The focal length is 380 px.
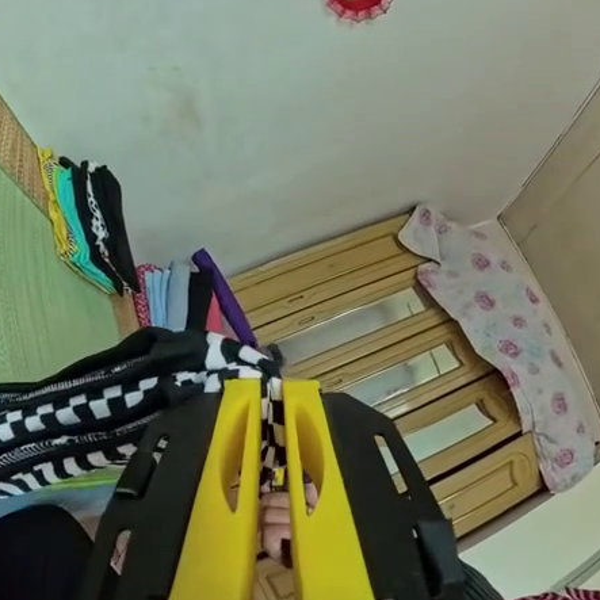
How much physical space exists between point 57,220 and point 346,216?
181.7 centimetres

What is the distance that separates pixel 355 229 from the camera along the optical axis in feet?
8.770

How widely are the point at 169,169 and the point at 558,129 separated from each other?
2815mm

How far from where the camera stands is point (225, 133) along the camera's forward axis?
5.007 ft

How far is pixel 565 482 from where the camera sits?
72.51 inches

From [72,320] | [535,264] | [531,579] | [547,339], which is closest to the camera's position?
[72,320]

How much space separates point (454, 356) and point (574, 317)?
165.9cm

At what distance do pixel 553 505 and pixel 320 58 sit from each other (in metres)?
2.621

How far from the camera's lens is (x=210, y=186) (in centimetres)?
174.9

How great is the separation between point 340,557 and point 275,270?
2435mm

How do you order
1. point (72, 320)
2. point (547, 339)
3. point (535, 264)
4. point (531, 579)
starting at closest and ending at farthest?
1. point (72, 320)
2. point (531, 579)
3. point (547, 339)
4. point (535, 264)

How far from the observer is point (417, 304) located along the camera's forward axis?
2.436 metres

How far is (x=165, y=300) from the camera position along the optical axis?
67.65 inches

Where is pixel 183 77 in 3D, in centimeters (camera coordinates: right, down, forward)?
(-38.5, -80.2, 121.7)

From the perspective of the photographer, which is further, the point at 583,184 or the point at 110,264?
the point at 583,184

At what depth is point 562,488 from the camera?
1830 mm

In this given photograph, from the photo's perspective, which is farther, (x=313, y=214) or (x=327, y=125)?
(x=313, y=214)

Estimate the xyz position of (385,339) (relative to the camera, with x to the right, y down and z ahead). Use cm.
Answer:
(52.9, 23.0, 232.3)

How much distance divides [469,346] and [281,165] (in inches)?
60.90

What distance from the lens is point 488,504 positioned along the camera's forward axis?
187.1 cm

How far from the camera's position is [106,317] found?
1.243 metres

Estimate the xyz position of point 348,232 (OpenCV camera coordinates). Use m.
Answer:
(0.338, -0.476, 2.665)
